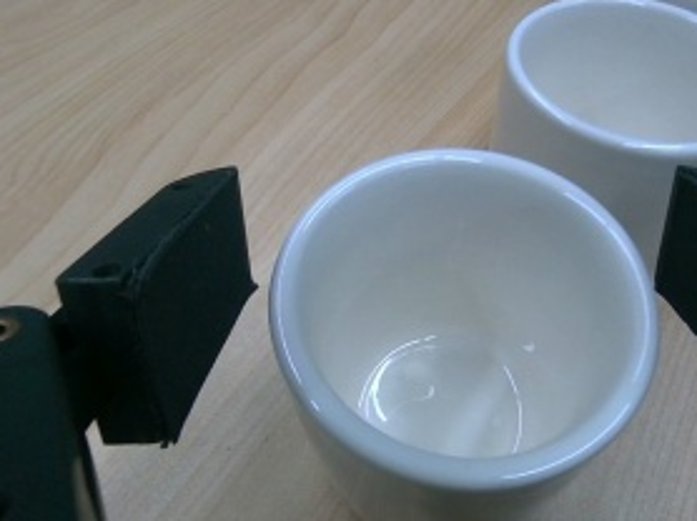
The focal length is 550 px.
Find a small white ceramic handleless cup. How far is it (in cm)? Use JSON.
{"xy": [462, 324], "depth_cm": 14.4}
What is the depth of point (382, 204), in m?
0.11
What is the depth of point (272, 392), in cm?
14.9
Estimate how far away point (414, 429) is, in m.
0.14
